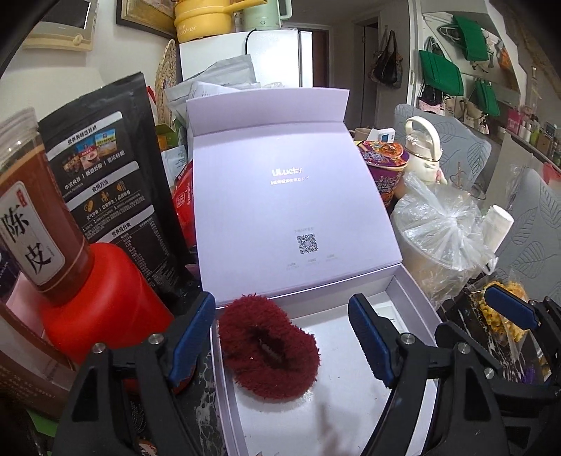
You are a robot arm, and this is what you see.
Q: Does the red fuzzy scrunchie seen at (x=269, y=346) fall at a range of less than 31 cm from the camera? Reply YES or NO.
A: YES.
Q: depth from camera for the spot at pixel (x=403, y=87)
(Unit: cm) Reply in plain English.
A: 130.5 cm from the camera.
Q: From where this photo was taken, how far away is the spot at pixel (x=345, y=153) (cm)? Reply in plain English.
A: The spot at pixel (x=345, y=153) sits about 26.8 cm away.
Q: Range to the spot at pixel (x=378, y=278) (cm)? Reply in plain English.
A: Looks like 23.2 cm.
Q: What's the distance from my viewpoint to the spot at pixel (x=220, y=140) (cm)? Reply in plain English.
A: Its depth is about 25.9 cm.
Q: distance camera the spot at pixel (x=263, y=348)
(Unit: cm) Reply in plain English.
A: Maybe 16.5 cm.
Q: In this image, which is closer: the spot at pixel (x=209, y=146) or the spot at pixel (x=178, y=113)? Reply in plain English.
A: Closer: the spot at pixel (x=209, y=146)
